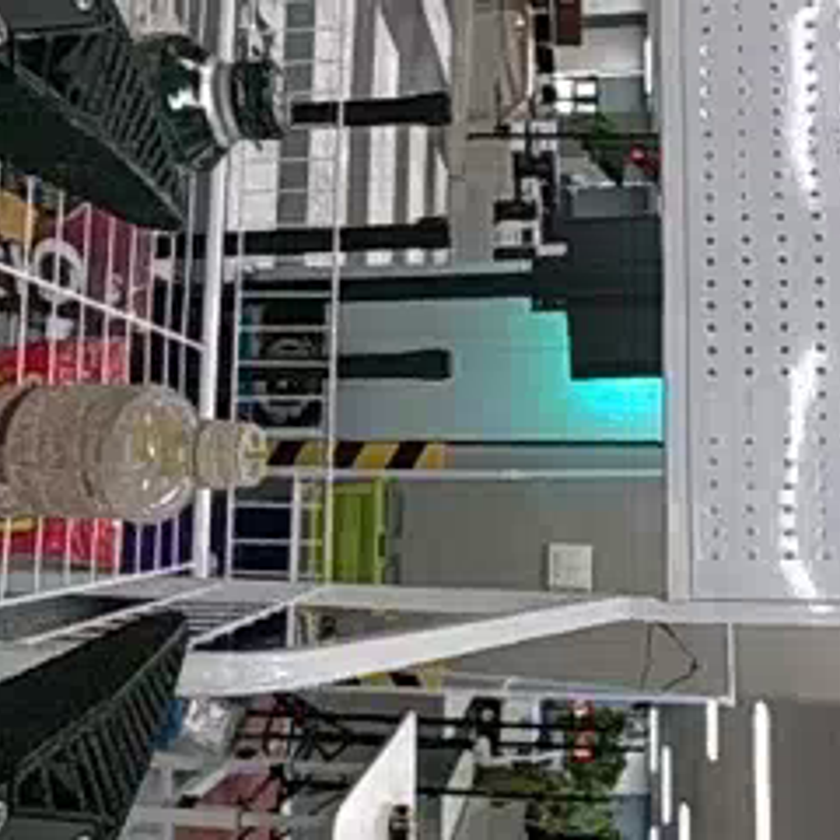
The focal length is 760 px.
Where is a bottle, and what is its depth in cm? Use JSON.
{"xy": [75, 449], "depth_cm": 32.4}
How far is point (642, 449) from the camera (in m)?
2.205
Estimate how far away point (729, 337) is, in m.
0.536
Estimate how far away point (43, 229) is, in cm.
57.2
